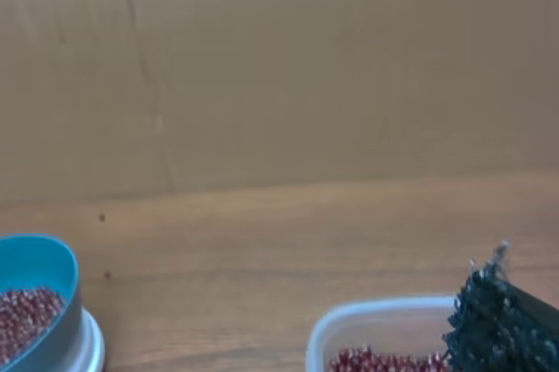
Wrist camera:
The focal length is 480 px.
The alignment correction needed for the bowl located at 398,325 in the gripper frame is 12.5 centimeters to the right and 21.5 centimeters down.
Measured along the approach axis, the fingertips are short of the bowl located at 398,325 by 18.7 centimeters.
